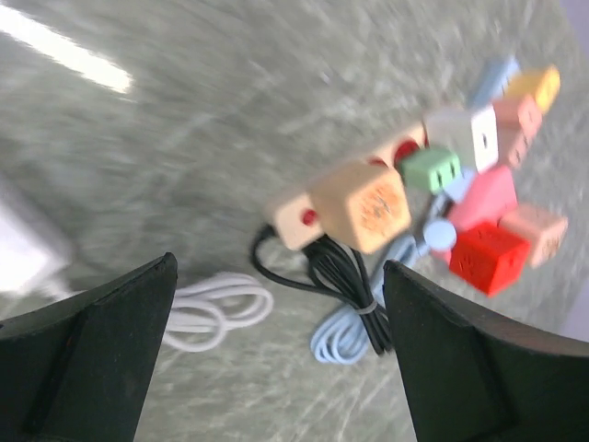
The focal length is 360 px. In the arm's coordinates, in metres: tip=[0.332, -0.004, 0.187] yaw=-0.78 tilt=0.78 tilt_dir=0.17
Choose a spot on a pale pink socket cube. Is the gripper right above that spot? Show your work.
Pale pink socket cube: at (543, 227)
Spot straight below the gripper: (180, 194)
Error right in the image ~ 0.399 m
Error up in the image ~ -0.059 m
Image right, in the arm's axes = (cos(yaw), sin(yaw)) = (cos(-0.78), sin(-0.78)) = (0.711, -0.703)
Image up, in the arm's axes = (-sin(yaw), cos(yaw)) = (0.703, 0.711)
Move = error right * image right + error up * image up = 0.399 * (0.711, -0.703) + (-0.059) * (0.703, 0.711) = (0.242, -0.322) m
New position = tip + move = (0.332, -0.004) + (0.242, -0.322) = (0.574, -0.326) m
Distance to move = sqrt(0.242**2 + (-0.322)**2) = 0.403 m
Lined up (within 0.02 m)? 0.403 >= 0.02, so no
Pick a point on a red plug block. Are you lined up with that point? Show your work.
Red plug block: at (490, 255)
Spot straight below the gripper: (180, 194)
Error right in the image ~ 0.309 m
Error up in the image ~ -0.080 m
Image right, in the arm's axes = (cos(yaw), sin(yaw)) = (cos(-0.78), sin(-0.78)) = (0.711, -0.703)
Image up, in the arm's axes = (-sin(yaw), cos(yaw)) = (0.703, 0.711)
Move = error right * image right + error up * image up = 0.309 * (0.711, -0.703) + (-0.080) * (0.703, 0.711) = (0.163, -0.274) m
New position = tip + move = (0.332, -0.004) + (0.163, -0.274) = (0.495, -0.278) m
Distance to move = sqrt(0.163**2 + (-0.274)**2) = 0.319 m
Lined up (within 0.02 m)? 0.319 >= 0.02, so no
